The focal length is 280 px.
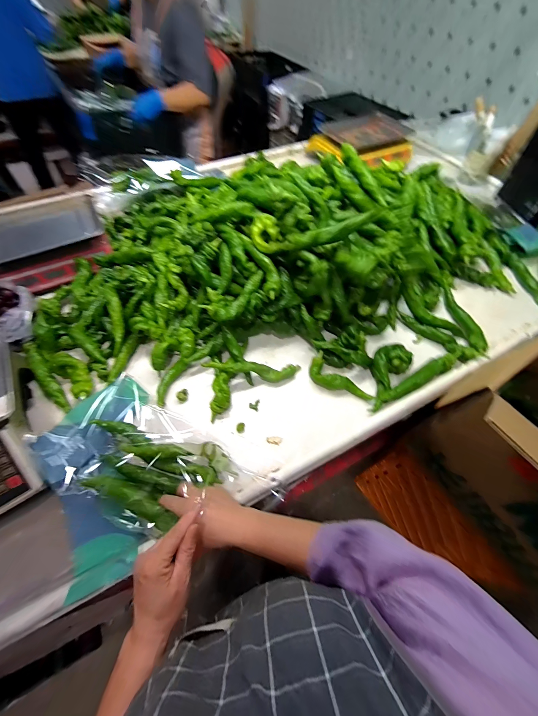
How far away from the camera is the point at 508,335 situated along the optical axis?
679 mm

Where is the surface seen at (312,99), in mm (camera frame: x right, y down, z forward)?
(278, -1649, 1761)

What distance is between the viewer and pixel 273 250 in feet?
1.979

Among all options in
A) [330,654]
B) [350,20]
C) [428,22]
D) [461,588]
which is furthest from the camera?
[350,20]

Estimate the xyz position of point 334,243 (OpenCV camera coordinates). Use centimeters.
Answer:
(14.0, -24.5, 58.9)

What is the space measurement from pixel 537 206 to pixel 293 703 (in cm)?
128.3

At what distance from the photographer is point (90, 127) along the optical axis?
1.055 meters

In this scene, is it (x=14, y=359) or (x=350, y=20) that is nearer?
(x=14, y=359)

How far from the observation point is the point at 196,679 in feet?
0.702

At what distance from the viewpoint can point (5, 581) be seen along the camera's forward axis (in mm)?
434

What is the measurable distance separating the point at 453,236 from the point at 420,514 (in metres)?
0.865

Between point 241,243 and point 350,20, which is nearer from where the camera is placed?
point 241,243

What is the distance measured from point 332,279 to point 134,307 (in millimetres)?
459

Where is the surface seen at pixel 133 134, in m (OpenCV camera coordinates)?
(-0.606, -1.002, 1.238)

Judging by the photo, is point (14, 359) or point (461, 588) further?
point (14, 359)

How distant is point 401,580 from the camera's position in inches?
10.19

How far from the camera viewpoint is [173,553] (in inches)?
12.27

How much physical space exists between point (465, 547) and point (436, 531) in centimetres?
10.1

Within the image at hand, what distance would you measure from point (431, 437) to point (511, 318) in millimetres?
403

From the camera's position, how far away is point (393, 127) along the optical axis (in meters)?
1.111

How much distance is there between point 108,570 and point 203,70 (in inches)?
72.09

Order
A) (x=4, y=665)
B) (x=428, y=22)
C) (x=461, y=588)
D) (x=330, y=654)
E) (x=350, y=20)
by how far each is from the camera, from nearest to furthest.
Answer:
1. (x=330, y=654)
2. (x=461, y=588)
3. (x=4, y=665)
4. (x=428, y=22)
5. (x=350, y=20)

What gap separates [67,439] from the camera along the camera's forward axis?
52.3 centimetres
